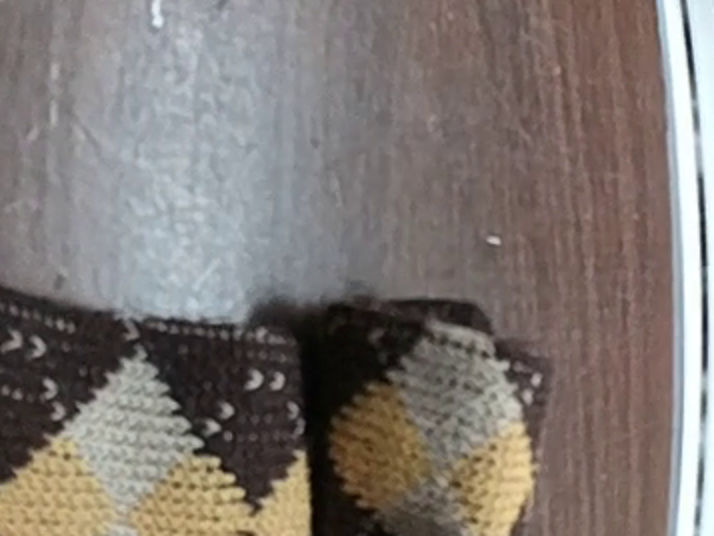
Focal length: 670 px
which nearer the spot at pixel <61, 507> vs the spot at pixel <325, 391>:
spot at pixel <61, 507>
farther object (the spot at pixel <139, 457> | the spot at pixel <477, 35>):
spot at pixel <477, 35>
the spot at pixel <477, 35>–the spot at pixel <139, 457> distance (inches):
3.5
est. distance the spot at pixel <61, 507> to the spot at pixel <549, 235> (inches):
3.8
the spot at pixel <549, 235> z-depth (inches):
4.9
